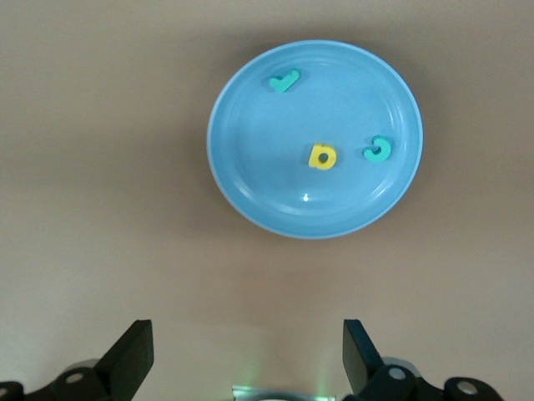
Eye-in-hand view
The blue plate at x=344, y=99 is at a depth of 288 mm.
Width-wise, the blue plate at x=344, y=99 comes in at 192 mm.
